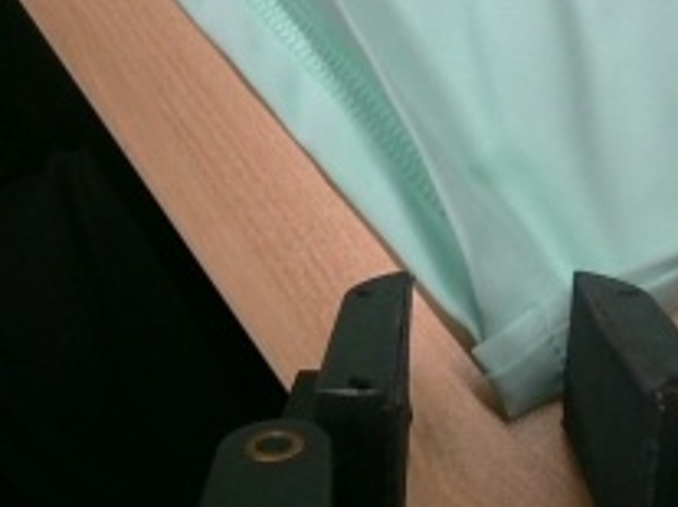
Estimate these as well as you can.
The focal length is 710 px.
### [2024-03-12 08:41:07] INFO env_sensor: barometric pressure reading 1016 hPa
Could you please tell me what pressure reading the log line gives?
It gives 1016 hPa.

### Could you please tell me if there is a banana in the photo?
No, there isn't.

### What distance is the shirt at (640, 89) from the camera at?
4.9 inches.

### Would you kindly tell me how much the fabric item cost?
Sorry, the photo can't show its price.

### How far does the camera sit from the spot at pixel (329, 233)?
Somewhere near 5.4 inches.

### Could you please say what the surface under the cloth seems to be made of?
It seems to be made of wood, or something with a wood-grain finish.

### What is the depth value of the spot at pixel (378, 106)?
The camera is 5.3 inches from the spot at pixel (378, 106).

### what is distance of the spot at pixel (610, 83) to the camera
I'd say 5.0 inches.

